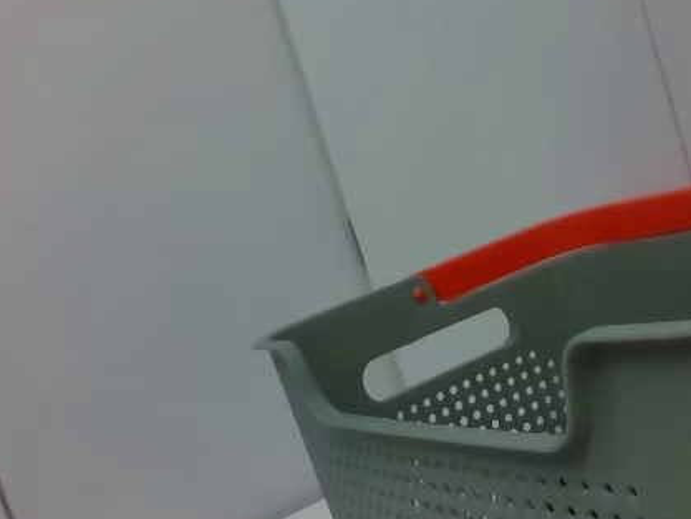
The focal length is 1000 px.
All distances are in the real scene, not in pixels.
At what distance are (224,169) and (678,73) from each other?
17.54 inches

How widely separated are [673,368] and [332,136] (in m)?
0.686

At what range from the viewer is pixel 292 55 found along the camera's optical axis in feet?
3.114

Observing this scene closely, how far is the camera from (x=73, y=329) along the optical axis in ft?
2.797

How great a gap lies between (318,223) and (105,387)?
0.247m

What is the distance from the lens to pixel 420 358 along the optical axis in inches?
37.82

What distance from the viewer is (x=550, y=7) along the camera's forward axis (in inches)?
26.13

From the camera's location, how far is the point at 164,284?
2.907 feet

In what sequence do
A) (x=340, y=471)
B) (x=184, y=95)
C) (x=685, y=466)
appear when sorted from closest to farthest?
(x=685, y=466)
(x=340, y=471)
(x=184, y=95)

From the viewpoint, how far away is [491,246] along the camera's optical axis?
2.116 ft

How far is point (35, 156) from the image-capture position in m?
0.850

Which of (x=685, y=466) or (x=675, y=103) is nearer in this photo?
(x=685, y=466)

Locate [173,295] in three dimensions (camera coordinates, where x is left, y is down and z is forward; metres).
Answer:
(0.152, 0.032, 0.888)

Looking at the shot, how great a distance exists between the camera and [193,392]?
2.916 feet

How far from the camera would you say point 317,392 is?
48.6 cm

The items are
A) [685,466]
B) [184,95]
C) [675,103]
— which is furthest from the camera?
[184,95]

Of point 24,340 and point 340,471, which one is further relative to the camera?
point 24,340

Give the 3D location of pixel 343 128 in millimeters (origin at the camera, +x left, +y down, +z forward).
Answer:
(1, -120, 917)

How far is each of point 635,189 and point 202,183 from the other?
409mm

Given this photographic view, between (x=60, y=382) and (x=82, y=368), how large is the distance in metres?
0.020

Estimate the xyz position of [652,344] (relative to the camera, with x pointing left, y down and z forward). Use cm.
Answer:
(-8.4, 2.3, 27.5)

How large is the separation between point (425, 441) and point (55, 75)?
58.8cm

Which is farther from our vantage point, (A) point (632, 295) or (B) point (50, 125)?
(B) point (50, 125)
